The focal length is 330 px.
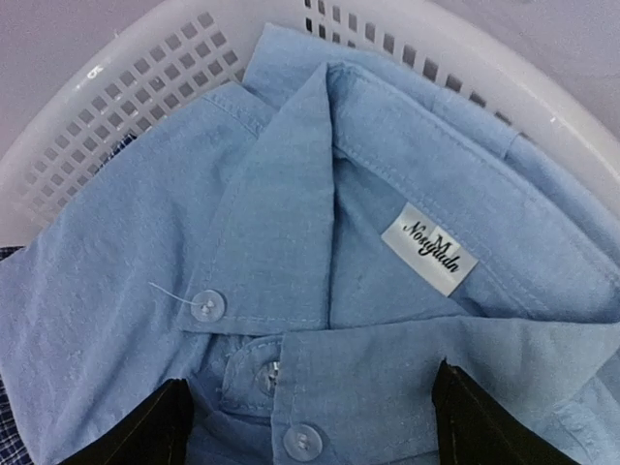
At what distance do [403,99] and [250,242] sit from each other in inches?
2.86

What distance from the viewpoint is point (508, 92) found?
0.083 metres

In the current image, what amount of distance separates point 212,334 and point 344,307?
1.75 inches

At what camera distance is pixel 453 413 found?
8.2 centimetres

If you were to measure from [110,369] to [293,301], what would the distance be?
7.1 cm

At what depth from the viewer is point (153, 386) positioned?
0.096 meters

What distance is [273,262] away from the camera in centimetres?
11.0

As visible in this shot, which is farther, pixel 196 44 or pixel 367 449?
pixel 196 44

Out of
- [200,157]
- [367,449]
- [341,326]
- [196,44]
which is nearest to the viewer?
[367,449]

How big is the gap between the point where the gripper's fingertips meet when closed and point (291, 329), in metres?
0.022

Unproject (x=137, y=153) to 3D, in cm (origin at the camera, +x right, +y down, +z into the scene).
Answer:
(-7.8, -3.6, 14.3)

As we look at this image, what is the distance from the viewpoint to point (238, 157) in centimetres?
13.9

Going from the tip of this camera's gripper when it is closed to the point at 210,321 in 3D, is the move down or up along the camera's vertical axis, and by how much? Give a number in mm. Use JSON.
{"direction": "up", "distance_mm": 22}

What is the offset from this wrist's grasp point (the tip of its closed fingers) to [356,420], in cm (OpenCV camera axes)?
(1.5, 0.4, -0.8)

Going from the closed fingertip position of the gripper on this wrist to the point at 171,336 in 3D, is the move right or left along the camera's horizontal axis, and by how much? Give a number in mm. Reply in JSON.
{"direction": "left", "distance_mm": 46}

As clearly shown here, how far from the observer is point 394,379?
9.2 centimetres

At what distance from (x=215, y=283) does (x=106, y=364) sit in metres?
0.052

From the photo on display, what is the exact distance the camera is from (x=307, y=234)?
11.1 cm

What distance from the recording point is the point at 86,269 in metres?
0.118

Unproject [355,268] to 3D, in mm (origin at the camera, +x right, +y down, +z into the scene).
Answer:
(18, 13, 111)

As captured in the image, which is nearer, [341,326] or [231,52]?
[341,326]

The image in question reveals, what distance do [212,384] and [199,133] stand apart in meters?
0.108

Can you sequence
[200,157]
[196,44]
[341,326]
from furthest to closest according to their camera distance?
[196,44]
[200,157]
[341,326]

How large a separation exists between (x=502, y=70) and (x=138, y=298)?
142 millimetres

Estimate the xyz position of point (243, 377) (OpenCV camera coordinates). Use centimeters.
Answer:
(-1.8, 4.6, 9.5)

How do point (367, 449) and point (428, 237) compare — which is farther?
point (428, 237)

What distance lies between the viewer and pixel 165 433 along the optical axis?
76 mm
